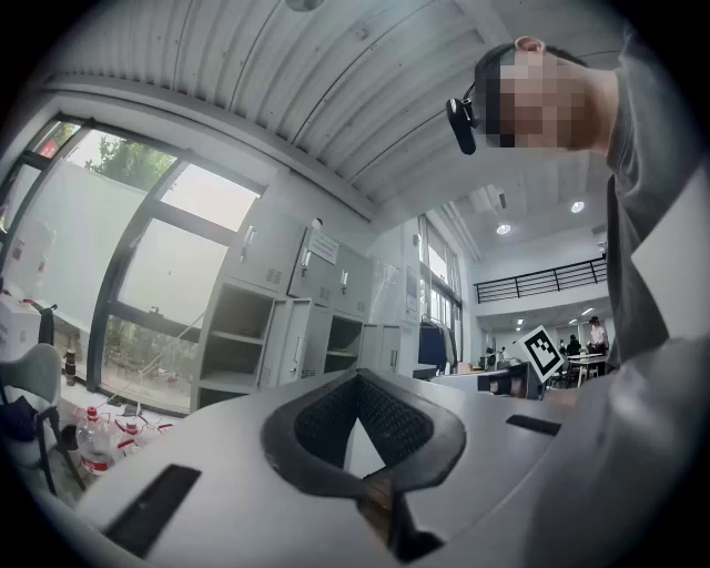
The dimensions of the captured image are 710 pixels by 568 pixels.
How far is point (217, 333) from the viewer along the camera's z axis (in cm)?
57.1

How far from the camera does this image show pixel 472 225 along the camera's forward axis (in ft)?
14.436

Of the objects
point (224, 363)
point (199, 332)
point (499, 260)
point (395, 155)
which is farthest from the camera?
point (499, 260)

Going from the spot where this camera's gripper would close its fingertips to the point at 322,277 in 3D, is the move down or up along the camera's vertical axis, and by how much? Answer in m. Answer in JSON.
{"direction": "up", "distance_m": 0.099}

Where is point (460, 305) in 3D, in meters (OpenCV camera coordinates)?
(3.498, 0.638, 4.922)

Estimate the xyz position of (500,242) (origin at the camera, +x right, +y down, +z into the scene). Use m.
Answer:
(5.069, -1.509, 4.604)

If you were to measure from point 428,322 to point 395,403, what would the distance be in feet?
9.008

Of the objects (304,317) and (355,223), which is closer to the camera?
(304,317)

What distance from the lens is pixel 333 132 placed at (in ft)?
3.977

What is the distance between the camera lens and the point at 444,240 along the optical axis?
4950 mm

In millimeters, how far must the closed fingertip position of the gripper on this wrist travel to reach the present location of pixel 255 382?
783

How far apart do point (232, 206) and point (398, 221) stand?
5.749 ft

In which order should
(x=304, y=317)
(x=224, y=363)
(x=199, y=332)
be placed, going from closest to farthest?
(x=304, y=317) → (x=224, y=363) → (x=199, y=332)

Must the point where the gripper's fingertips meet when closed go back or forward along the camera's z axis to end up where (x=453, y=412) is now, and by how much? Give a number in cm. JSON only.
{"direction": "back", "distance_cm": 5.5}

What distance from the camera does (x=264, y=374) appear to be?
653 mm

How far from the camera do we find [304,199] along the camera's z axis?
4.882 feet

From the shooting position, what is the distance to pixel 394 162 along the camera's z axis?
1442mm

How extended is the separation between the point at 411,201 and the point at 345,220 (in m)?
0.754

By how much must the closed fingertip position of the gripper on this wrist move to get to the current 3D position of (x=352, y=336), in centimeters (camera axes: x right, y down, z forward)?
(-1.7, 30.6, 105.1)

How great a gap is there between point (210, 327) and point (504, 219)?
247.26 inches

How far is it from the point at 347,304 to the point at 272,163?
1485 mm

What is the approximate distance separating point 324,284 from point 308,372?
1.570 feet

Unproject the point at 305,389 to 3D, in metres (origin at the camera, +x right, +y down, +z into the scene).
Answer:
(-0.026, 0.056, 0.080)

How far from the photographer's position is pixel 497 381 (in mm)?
147

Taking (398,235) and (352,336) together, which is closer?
(352,336)

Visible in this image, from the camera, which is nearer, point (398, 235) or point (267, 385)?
point (267, 385)

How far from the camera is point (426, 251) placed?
3.726m
